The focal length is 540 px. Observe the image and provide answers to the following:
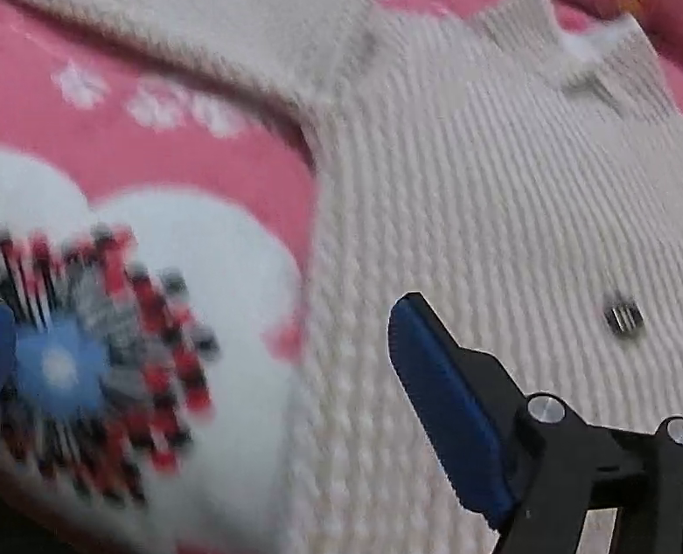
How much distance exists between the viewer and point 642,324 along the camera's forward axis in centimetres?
29.3

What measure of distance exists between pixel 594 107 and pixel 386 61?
202 mm

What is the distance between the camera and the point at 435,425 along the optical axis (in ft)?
0.32

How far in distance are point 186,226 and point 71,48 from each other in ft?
0.59

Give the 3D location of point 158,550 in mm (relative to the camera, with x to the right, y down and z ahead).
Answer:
(-74, 132, 218)

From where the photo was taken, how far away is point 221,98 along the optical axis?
1.039 ft

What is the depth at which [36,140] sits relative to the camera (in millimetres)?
251

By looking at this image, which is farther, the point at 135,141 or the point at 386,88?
the point at 386,88

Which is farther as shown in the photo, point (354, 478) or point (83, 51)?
point (83, 51)

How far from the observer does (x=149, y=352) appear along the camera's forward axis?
0.21 meters

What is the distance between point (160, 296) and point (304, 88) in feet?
0.56

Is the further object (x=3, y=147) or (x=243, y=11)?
(x=243, y=11)

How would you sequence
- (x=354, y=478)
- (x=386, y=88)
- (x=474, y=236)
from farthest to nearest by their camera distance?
(x=386, y=88) > (x=474, y=236) > (x=354, y=478)

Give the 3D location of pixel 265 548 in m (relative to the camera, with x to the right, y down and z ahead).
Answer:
(-0.025, 0.118, 0.210)

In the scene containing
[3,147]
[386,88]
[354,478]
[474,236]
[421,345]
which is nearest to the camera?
[421,345]

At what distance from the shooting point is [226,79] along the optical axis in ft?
1.03

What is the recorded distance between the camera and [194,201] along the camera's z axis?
261 mm

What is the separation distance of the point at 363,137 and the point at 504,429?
24.7 cm

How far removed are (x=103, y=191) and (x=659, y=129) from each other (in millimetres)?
493

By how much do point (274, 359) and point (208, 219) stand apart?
7.9 cm

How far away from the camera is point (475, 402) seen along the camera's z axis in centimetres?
8.7

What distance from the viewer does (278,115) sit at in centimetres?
32.1

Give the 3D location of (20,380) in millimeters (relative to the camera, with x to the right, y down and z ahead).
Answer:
(-132, 51, 199)
